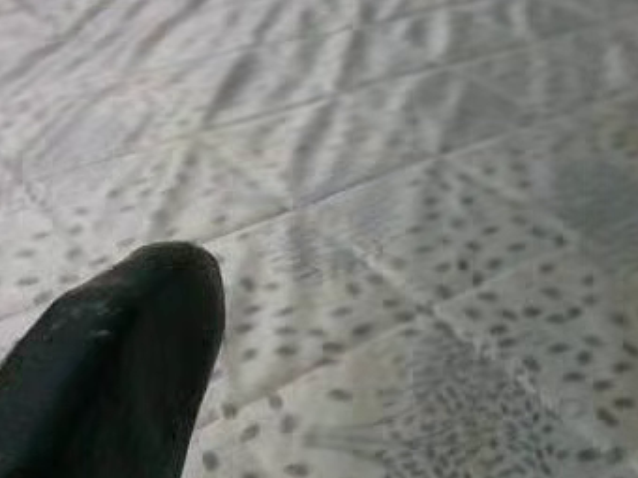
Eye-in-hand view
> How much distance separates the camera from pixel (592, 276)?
34.5 centimeters
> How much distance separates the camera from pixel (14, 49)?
57.1 centimeters
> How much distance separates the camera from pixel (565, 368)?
29.6 centimeters
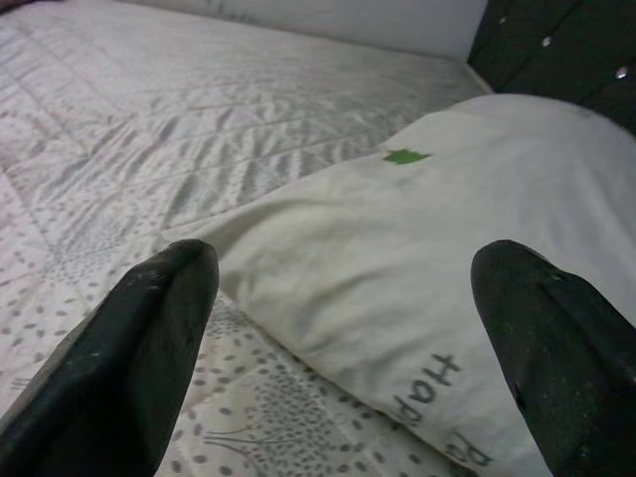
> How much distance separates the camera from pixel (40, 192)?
46.5 centimeters
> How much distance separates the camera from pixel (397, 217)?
29.5 centimeters
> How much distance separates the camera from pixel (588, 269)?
26.2 centimeters
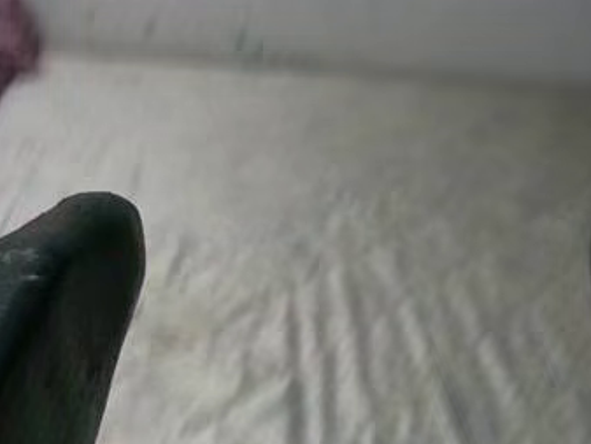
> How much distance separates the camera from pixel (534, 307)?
79.6 centimeters
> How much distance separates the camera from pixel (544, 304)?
80.5 centimeters
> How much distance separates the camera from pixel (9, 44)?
126.9 centimeters
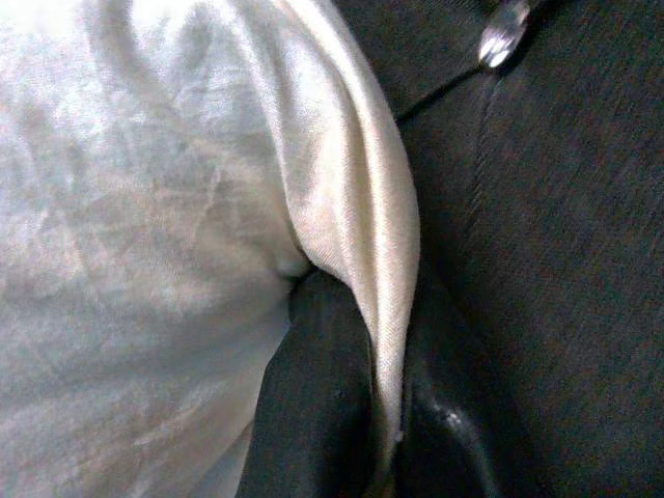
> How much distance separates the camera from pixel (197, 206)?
7.0 centimeters
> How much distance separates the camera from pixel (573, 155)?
8.8 centimeters
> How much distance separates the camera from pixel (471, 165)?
10.1 centimeters
